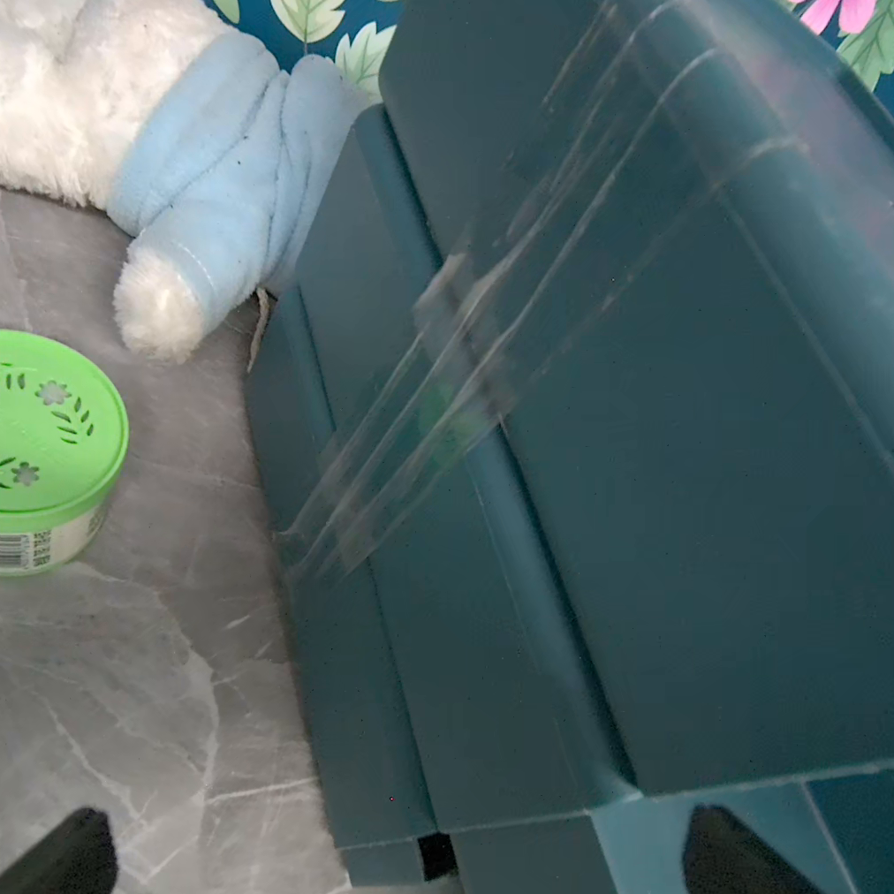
Sideways adjustment for the white plush toy at <59, 87> in cm? Answer in a sentence. Answer: Taken left-right from the claw, the white plush toy at <59, 87> is located 15.1 centimetres to the left.
Sideways adjustment for the light blue garment at <230, 161> in cm? Answer in a sentence. Answer: Taken left-right from the claw, the light blue garment at <230, 161> is located 7.9 centimetres to the left.
Sideways adjustment for the green lid at <0, 407> in cm? Answer in a sentence. Answer: Taken left-right from the claw, the green lid at <0, 407> is located 13.4 centimetres to the left.
